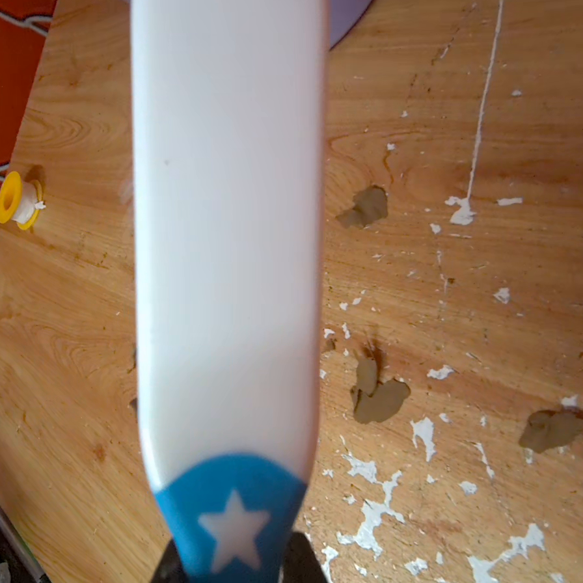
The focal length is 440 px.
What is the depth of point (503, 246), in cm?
21.0
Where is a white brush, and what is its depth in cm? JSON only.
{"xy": [231, 198], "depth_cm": 6.4}
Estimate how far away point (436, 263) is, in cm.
22.8
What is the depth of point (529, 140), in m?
0.211
